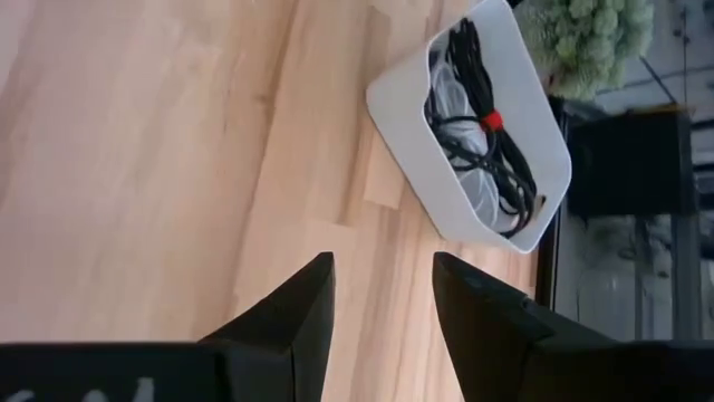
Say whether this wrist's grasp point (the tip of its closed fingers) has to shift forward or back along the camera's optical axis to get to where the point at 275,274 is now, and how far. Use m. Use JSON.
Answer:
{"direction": "forward", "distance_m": 0.147}

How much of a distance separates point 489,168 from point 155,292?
275 mm

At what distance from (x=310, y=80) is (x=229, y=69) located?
64 millimetres

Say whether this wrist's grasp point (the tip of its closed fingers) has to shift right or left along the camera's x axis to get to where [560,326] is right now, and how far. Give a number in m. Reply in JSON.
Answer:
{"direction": "right", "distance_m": 0.026}

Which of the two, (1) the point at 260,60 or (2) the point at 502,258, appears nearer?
(1) the point at 260,60

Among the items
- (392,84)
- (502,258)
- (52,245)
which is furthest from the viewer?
(502,258)

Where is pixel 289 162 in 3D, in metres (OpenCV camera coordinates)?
(-0.048, -0.030, 0.268)

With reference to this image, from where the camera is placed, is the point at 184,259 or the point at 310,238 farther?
the point at 310,238

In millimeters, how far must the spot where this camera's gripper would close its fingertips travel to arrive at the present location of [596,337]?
58

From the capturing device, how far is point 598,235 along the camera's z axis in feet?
7.465

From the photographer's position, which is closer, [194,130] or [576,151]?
[194,130]

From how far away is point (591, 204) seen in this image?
2.048m

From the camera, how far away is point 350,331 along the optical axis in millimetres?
291

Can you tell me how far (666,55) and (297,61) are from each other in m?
4.623

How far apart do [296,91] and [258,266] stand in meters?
0.133

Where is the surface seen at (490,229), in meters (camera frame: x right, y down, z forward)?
(0.125, 0.024, 0.330)

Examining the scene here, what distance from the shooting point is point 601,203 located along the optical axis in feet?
6.593

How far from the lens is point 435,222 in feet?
1.150

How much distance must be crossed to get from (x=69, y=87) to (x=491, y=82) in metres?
0.327

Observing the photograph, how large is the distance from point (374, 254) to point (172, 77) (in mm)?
198

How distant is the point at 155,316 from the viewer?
21.1 centimetres

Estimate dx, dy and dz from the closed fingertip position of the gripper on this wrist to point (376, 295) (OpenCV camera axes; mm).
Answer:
(9, 60, 200)

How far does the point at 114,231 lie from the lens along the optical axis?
0.202 meters

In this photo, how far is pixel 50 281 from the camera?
18.4 cm

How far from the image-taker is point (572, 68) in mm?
381

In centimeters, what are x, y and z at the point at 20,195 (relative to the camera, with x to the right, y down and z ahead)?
(-16.7, -0.4, 17.9)

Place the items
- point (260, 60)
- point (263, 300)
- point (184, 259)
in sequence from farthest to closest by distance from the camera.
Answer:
point (260, 60) → point (184, 259) → point (263, 300)
